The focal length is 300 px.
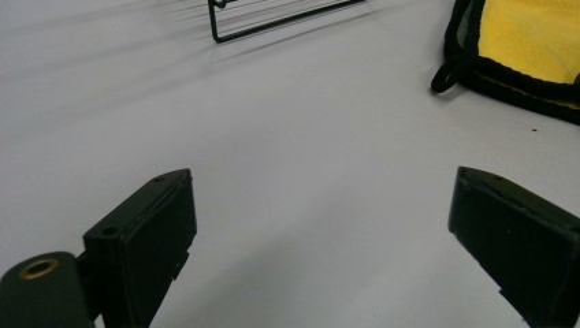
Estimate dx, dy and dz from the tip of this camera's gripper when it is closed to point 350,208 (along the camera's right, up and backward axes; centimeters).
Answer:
(2.3, -1.8, -4.9)

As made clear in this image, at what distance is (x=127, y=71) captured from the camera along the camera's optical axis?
218mm

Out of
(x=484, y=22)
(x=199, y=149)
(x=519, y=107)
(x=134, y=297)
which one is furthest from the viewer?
(x=484, y=22)

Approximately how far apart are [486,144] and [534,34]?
162 millimetres

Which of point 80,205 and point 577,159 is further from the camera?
point 577,159

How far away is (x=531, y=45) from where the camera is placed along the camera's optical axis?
0.873 feet

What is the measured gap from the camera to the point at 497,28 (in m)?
0.278

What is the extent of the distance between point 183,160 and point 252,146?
1.61 inches

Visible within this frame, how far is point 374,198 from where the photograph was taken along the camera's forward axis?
16.8 centimetres

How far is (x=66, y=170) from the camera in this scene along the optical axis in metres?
0.160

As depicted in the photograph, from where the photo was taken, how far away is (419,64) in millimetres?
262

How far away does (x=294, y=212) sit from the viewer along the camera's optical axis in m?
0.157

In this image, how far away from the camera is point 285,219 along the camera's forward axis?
6.07 inches

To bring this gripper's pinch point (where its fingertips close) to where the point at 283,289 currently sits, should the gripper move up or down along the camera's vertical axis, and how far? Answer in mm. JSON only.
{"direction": "down", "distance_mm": 50}

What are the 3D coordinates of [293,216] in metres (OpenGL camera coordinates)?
(0.002, -0.028, -0.156)

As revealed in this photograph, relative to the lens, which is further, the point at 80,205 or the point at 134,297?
the point at 80,205

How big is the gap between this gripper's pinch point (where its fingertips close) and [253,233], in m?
0.053

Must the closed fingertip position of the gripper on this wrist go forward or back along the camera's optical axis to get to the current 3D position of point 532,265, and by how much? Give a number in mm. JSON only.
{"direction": "back", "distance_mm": 46}

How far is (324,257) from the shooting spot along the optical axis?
143 mm

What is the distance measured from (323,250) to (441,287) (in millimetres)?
58

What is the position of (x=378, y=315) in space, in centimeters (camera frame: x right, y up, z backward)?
(3.9, -6.6, -12.9)

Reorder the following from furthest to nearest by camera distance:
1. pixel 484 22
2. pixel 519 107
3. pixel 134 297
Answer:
pixel 484 22
pixel 519 107
pixel 134 297

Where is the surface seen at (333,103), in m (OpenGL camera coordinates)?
(0.032, 0.044, -0.217)

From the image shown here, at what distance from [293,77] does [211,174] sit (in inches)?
4.30

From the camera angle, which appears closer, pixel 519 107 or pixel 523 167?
pixel 523 167

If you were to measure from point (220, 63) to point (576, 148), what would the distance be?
0.887 ft

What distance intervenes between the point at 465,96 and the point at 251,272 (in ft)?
0.715
